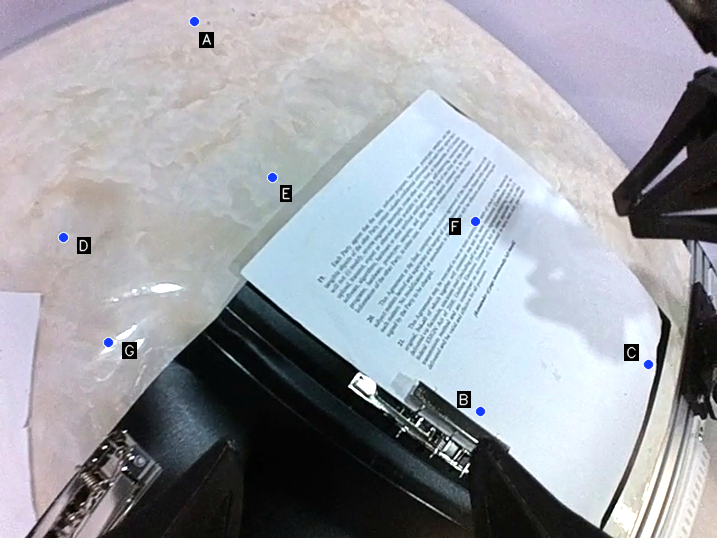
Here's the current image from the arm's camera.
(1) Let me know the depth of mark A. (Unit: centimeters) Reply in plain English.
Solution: Along the camera's viewing axis, mark A is 29.6 cm out.
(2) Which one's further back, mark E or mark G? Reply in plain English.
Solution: Comparing mark G and mark E, the more distant object is mark E.
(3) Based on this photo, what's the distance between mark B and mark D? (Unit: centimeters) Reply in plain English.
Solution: The vector from mark B to mark D has a length of 27.1 cm.
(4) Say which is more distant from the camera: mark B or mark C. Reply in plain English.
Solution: In terms of distance to the camera, between mark B and mark C the larger belongs to mark C.
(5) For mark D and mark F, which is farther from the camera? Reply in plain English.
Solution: In this photo, of mark D and mark F, the more distant one is mark F.
